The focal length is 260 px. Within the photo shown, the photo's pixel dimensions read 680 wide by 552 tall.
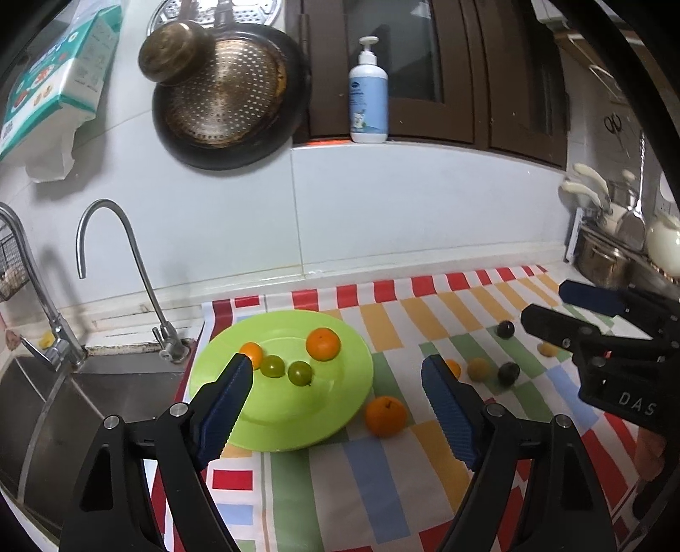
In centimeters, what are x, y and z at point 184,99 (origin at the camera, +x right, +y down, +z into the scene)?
(-19.1, -23.8, 22.1)

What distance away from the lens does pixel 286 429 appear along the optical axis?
0.225 meters

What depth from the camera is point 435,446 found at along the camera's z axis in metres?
0.205

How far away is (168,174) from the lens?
30.0 centimetres

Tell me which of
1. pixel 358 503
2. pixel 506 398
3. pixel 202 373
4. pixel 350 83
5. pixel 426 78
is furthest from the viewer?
pixel 426 78

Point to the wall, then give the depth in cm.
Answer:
(227, 212), 35.2 cm

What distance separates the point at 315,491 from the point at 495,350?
11.16 inches

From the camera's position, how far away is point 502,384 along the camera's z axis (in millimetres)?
255

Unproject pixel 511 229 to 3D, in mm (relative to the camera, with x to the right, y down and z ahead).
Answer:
(380, -128, 470)

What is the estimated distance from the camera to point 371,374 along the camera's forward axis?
27.2 cm

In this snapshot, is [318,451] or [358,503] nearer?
[358,503]

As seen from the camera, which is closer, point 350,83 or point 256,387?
point 256,387

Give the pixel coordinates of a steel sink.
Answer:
(51, 408)

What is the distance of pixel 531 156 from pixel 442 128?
0.287 m

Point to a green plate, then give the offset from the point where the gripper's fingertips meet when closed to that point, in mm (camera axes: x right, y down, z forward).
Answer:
[340, 399], offset (4, 80, 122)

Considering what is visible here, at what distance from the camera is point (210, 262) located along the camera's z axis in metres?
0.385

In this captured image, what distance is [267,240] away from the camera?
1.272ft

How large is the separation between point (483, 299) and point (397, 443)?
1.017 feet

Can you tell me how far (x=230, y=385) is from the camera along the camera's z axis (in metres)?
0.086

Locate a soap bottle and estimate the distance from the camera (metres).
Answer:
(368, 91), 0.303 metres

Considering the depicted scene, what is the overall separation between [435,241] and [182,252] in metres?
0.438
